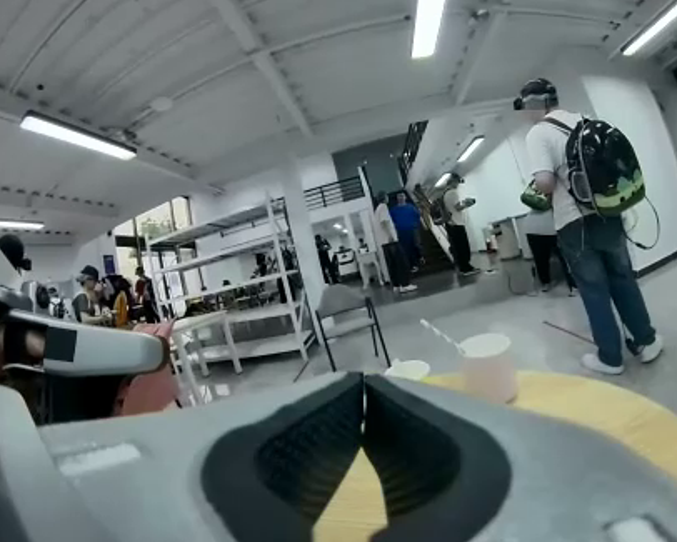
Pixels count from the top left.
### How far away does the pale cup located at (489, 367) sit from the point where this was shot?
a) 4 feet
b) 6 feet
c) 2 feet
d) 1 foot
d

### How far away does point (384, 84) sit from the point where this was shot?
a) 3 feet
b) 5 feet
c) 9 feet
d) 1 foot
c

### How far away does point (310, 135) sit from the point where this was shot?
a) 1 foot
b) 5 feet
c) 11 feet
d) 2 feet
c

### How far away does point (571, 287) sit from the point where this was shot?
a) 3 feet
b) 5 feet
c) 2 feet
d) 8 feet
d

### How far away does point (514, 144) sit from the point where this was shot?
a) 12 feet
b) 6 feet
a

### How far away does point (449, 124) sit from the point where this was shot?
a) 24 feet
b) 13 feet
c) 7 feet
b

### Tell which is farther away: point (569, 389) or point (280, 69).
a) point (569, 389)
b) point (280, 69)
b

